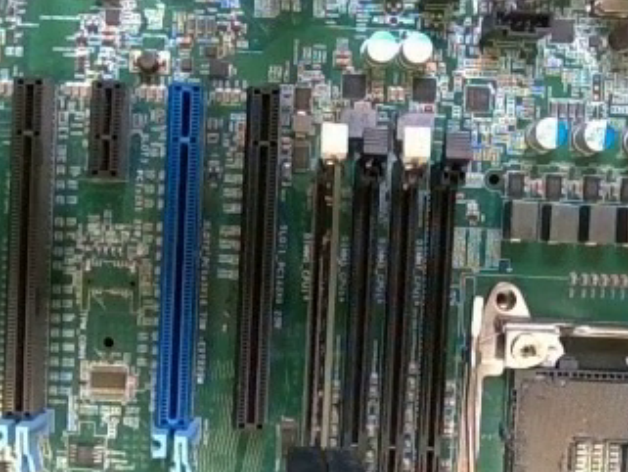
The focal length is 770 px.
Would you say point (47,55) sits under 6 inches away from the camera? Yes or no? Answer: No
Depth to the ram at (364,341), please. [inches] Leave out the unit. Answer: 8.1
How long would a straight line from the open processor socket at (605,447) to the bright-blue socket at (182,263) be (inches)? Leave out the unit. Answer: 4.9
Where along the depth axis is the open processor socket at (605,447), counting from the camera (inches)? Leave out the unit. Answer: 8.4
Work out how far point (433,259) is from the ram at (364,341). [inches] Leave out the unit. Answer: 1.1
